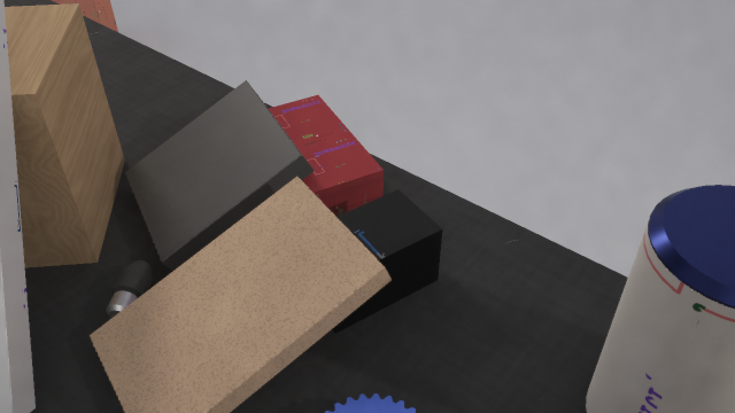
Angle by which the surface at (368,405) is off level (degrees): 0
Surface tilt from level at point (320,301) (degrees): 21
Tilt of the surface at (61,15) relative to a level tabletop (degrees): 0
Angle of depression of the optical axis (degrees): 41
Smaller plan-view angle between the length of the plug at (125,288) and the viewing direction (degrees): 6
